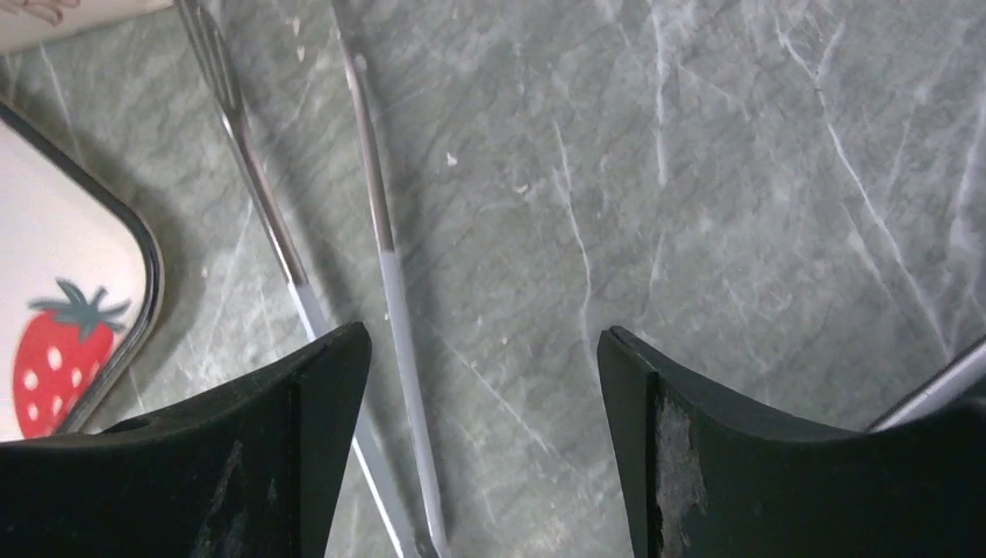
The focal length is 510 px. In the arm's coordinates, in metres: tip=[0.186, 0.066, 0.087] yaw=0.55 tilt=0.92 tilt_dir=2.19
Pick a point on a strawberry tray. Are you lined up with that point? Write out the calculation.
Strawberry tray: at (80, 272)
Going straight down, the gripper lands at: (507, 326)
Gap right in the image ~ -0.216 m
Gap up in the image ~ 0.027 m
Image right, in the arm's axes = (cos(yaw), sin(yaw)) = (cos(0.55), sin(0.55)) = (0.853, 0.523)
Image up, in the arm's axes = (-sin(yaw), cos(yaw)) = (-0.523, 0.853)
Move = gap right * image right + gap up * image up = -0.216 * (0.853, 0.523) + 0.027 * (-0.523, 0.853) = (-0.198, -0.090) m
Goal = tip + move = (0.186, 0.066) + (-0.198, -0.090) = (-0.012, -0.024) m
Length of the move = sqrt((-0.198)**2 + (-0.090)**2) = 0.217 m
Lined up (within 0.02 m)? 0.217 >= 0.02, so no
